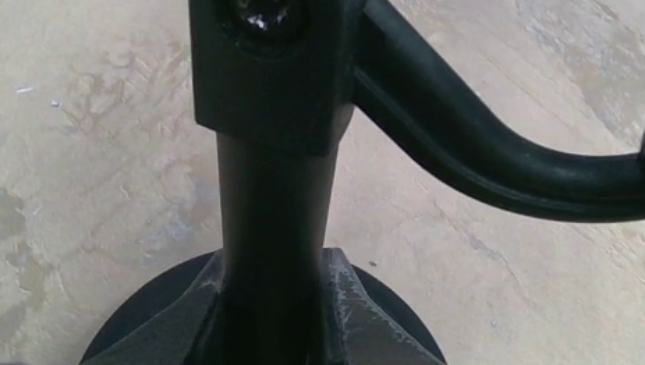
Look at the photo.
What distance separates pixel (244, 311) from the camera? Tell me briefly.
I'd say 4.5 in.
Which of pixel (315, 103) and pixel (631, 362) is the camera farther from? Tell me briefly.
Pixel (631, 362) is further away.
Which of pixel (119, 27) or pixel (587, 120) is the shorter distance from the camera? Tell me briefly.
It looks like pixel (119, 27) is nearer.
